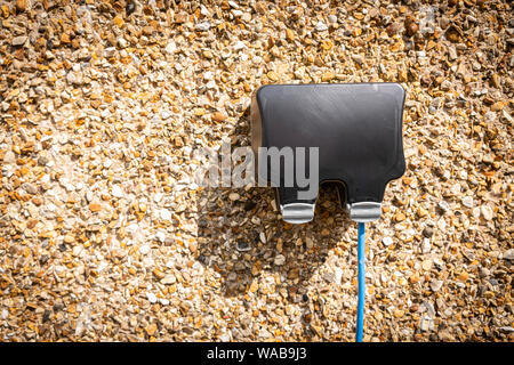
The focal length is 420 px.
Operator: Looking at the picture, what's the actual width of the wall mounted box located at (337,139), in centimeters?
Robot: About 13.5 cm.
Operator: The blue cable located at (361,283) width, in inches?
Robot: 0.2 in wide.
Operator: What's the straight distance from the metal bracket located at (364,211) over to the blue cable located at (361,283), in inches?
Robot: Straight line: 3.1 in.
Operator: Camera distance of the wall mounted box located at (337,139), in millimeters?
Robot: I'd estimate 365 mm.
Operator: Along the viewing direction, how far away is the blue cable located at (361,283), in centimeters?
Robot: Maybe 40.8 cm.
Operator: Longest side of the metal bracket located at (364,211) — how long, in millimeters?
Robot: I'd say 28 mm.
